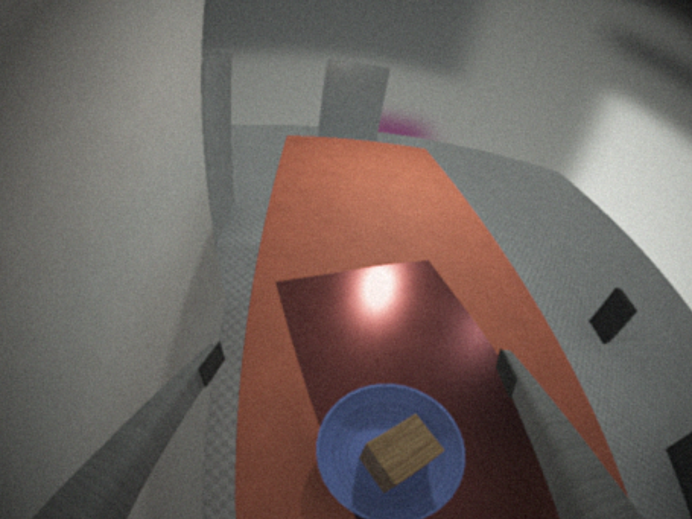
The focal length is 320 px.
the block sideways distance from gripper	Right 3.0 cm
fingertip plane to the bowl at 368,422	17.4 cm
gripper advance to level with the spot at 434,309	38.1 cm
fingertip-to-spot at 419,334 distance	38.2 cm
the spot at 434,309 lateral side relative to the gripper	Right
